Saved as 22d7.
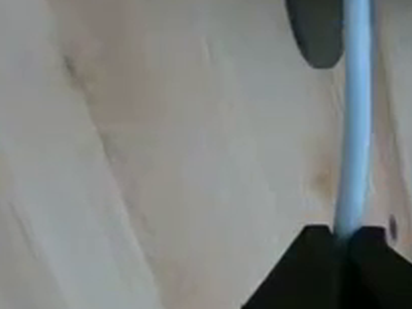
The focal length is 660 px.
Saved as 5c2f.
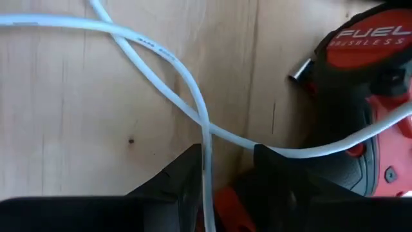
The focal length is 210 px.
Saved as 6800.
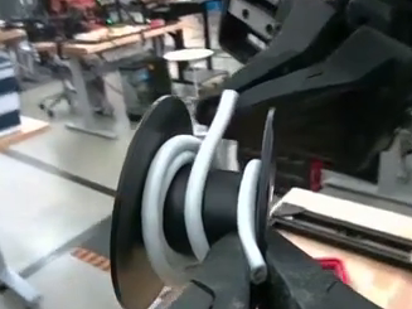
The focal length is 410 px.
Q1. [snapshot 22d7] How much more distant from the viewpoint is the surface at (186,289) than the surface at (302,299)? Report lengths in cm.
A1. 15.1

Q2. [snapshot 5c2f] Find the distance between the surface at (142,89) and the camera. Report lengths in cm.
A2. 11.3

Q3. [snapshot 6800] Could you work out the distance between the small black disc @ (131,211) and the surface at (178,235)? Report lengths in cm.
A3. 1.5

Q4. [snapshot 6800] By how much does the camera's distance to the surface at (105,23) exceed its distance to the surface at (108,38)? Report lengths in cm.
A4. 55.8

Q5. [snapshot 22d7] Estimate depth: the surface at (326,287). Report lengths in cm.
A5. 7.9

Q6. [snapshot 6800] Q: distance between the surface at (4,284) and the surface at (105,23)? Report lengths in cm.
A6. 278.7

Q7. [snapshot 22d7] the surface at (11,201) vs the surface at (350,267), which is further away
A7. surface at (11,201)

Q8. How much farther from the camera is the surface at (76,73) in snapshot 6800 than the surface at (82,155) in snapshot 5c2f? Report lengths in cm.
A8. 366.5

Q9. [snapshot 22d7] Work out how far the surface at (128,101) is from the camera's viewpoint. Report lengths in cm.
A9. 20.6

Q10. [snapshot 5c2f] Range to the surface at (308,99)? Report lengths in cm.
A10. 14.1

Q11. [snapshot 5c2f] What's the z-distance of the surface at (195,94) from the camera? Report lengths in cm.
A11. 11.7

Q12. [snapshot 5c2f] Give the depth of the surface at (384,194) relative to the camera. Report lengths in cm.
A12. 11.0

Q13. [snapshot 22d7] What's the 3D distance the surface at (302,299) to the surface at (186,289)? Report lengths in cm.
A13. 15.4

